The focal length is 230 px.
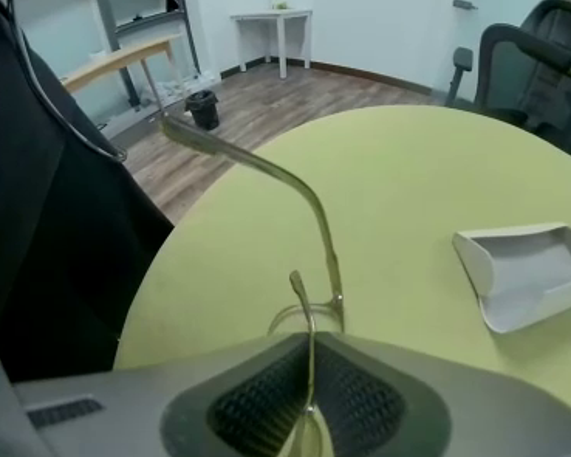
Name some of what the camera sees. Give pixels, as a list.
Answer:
- glasses (302, 292)

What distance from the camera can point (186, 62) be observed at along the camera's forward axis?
2.15 m

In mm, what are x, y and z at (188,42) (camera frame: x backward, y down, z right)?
(-2021, -1982, -1104)

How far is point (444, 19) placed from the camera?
127.8cm

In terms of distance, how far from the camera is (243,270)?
0.19 meters

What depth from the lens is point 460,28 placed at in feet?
4.10

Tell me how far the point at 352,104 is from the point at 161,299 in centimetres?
211.1

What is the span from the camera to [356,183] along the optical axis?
0.799 ft

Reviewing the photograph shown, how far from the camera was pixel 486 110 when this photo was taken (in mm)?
508

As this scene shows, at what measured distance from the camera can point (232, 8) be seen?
196.3 cm

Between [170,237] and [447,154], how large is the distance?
14.13 inches

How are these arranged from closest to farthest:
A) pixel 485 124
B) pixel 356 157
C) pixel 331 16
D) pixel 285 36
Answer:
pixel 356 157, pixel 485 124, pixel 331 16, pixel 285 36

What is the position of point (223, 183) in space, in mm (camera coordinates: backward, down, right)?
(-259, -51, -71)

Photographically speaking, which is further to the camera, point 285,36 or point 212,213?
point 285,36

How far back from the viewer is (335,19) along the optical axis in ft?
6.13

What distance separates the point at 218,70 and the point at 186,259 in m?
2.90

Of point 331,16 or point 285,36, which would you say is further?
point 285,36

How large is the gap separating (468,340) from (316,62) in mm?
3025
